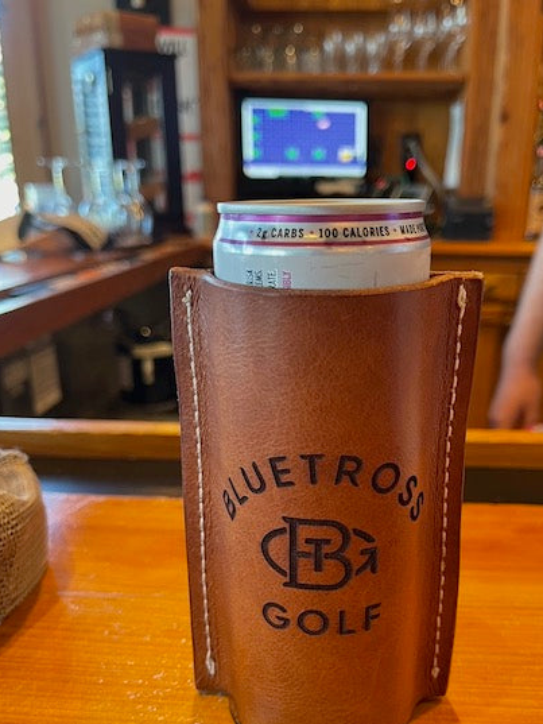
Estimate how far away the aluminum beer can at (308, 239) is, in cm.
31.2
